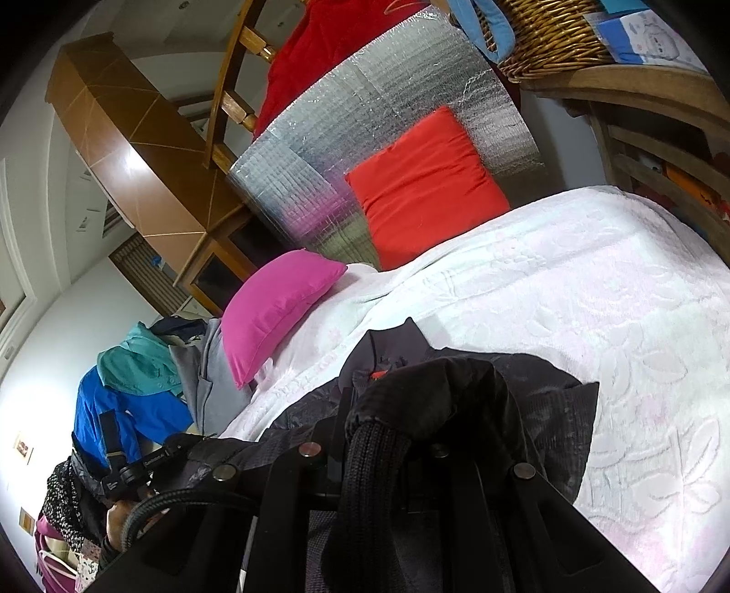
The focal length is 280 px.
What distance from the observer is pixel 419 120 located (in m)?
0.670

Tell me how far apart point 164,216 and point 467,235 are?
1.116 m

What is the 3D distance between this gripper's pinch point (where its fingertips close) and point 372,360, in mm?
342

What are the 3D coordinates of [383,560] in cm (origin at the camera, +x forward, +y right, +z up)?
(4.6, 0.3, -5.4)

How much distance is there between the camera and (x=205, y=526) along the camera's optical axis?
0.159ft

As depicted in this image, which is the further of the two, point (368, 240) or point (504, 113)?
point (368, 240)

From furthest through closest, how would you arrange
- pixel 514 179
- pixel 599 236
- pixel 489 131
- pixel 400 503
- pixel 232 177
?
pixel 232 177 > pixel 514 179 > pixel 489 131 > pixel 599 236 > pixel 400 503

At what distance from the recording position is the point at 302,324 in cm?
69.9

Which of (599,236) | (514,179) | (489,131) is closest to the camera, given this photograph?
(599,236)

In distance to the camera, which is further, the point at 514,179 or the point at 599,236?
the point at 514,179

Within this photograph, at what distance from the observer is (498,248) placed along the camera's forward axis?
1.592 ft

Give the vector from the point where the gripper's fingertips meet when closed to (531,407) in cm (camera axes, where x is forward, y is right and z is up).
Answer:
(9.2, 14.9, -4.4)

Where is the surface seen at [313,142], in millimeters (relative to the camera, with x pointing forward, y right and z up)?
(779, -190, 597)

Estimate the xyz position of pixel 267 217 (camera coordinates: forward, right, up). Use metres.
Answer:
(1.024, -0.415, 0.419)

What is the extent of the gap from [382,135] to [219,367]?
2.956 feet

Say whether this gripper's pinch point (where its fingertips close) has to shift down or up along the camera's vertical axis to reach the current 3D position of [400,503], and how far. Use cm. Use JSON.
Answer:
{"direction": "down", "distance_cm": 1.8}

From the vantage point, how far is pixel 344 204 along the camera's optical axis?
948mm

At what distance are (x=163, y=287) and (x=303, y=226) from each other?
4.032m

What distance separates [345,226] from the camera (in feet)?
3.350

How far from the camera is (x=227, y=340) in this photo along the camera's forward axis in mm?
664

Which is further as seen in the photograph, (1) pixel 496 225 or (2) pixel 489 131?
(2) pixel 489 131

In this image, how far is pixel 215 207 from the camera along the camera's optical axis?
92.8 cm

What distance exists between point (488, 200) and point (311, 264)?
0.469 meters

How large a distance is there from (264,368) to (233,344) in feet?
0.583

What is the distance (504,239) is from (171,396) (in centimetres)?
107.5

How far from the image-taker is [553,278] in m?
0.342

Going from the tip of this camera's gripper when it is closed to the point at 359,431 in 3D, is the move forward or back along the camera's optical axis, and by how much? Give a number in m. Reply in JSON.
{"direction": "back", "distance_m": 0.048}
